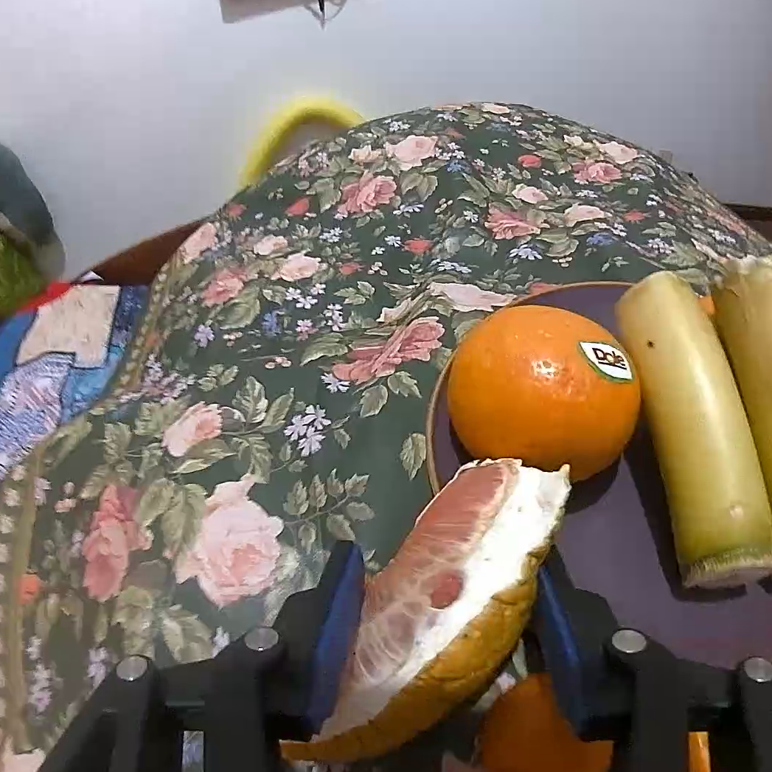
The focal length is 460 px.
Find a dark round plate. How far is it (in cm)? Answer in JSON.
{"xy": [616, 548], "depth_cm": 15.0}
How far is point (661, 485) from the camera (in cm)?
16.4
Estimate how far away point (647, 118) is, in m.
1.211
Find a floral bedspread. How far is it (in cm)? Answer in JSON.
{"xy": [256, 432], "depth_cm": 18.6}
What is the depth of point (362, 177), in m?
0.410
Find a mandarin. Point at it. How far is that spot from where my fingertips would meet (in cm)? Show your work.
Where the fingertips would meet: pixel (447, 558), depth: about 13.1 cm
Mandarin: pixel (543, 388), depth: about 13.1 cm
Forward = object depth - fingertip depth = 13.1 - 13.1 = 0.0 cm
Right of the fingertips: about 2.8 cm
Down from the fingertips: about -5.0 cm
Distance = sqrt(forward^2 + right^2 + down^2) = sqrt(0.0^2 + 2.8^2 + (-5.0)^2) = 5.7 cm
